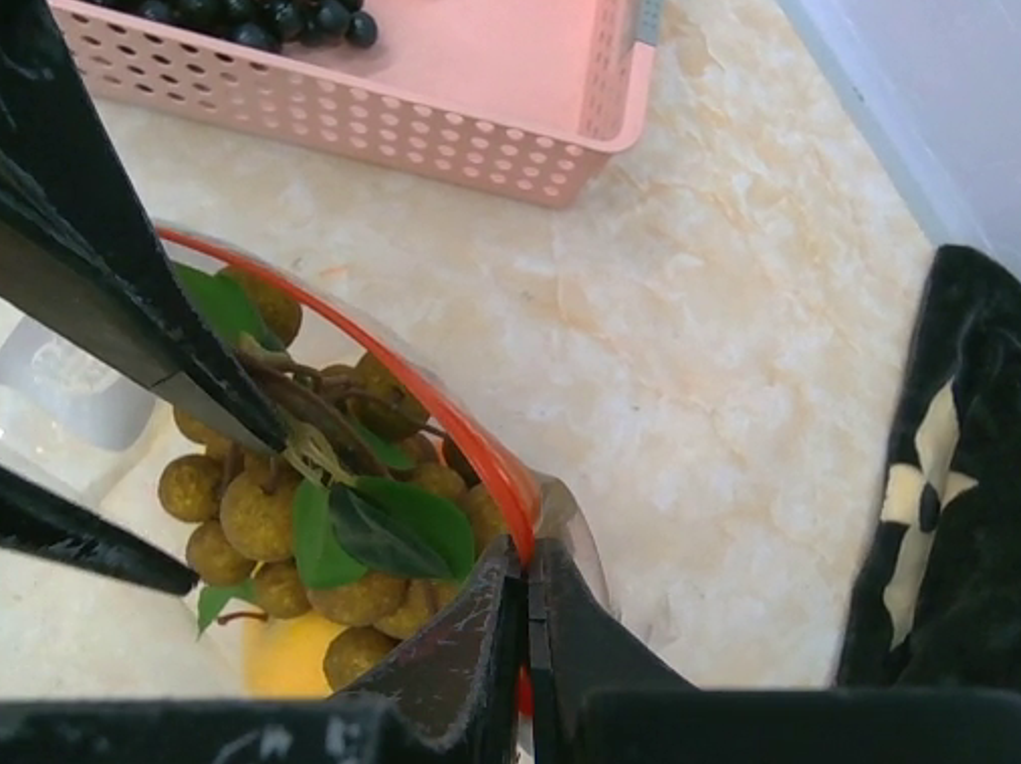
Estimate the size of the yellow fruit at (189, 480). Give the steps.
Actual size ≈ 1.9 cm
Opposite edges: (189, 456), (189, 521)
Size in pixels = 521 − 456 = 65 px
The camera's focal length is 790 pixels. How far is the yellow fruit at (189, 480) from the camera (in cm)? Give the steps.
Depth = focal length × actual size / size in pixels = 790 × 1.9 / 65 = 23.1 cm
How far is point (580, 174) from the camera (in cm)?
40.6
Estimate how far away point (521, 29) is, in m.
0.464
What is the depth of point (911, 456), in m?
0.468
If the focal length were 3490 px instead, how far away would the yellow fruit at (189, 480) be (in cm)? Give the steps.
Depth = focal length × actual size / size in pixels = 3490 × 1.9 / 65 = 102.0 cm
